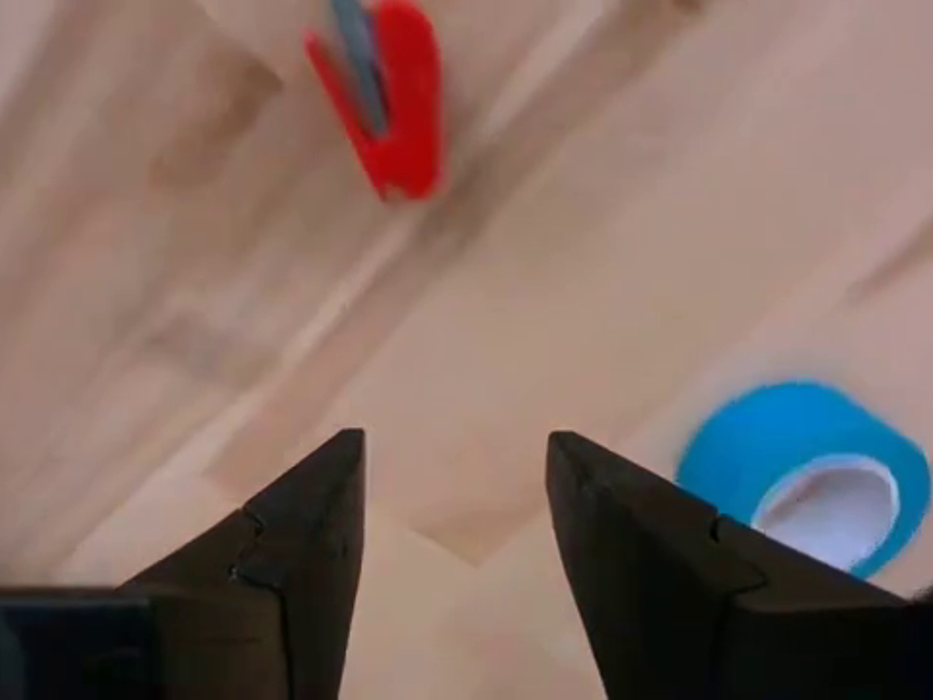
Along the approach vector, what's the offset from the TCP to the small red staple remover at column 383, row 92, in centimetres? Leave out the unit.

4

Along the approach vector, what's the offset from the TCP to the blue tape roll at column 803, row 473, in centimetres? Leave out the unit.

5

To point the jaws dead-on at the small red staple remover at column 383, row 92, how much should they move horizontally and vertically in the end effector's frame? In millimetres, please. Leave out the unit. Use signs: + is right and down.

(-13, -62)

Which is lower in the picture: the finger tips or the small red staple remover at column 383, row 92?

the finger tips

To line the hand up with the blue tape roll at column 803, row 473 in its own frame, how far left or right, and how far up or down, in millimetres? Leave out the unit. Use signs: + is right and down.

(+97, +30)

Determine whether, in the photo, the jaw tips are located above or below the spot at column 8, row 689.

above

